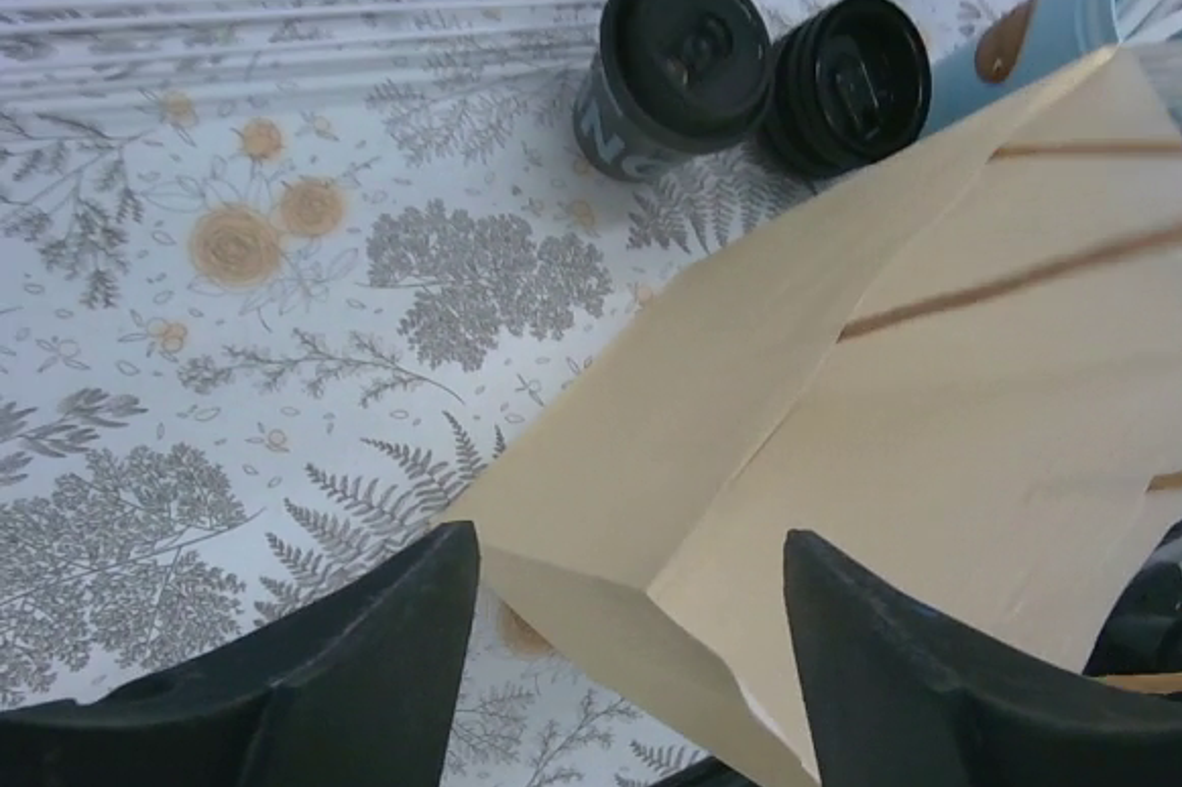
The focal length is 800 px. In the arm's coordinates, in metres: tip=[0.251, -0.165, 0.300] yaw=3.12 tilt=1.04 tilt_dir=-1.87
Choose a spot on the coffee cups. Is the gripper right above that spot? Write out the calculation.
Coffee cups: pixel (672, 66)
Where the gripper would land: (400, 532)
Gap right in the image: about 0.095 m
Gap up in the image: about 0.211 m
Image right, in the arm's axes = (cos(yaw), sin(yaw)) = (cos(3.12), sin(3.12)) = (-1.000, 0.022)
Image up, in the arm's axes = (-sin(yaw), cos(yaw)) = (-0.022, -1.000)
Move = gap right * image right + gap up * image up = 0.095 * (-1.000, 0.022) + 0.211 * (-0.022, -1.000) = (-0.100, -0.209) m
Target = tip + move = (0.251, -0.165) + (-0.100, -0.209) = (0.151, -0.374) m
Length of the move = sqrt((-0.100)^2 + (-0.209)^2) = 0.232 m
Lined up (within 0.02 m)? 0.232 >= 0.02, so no
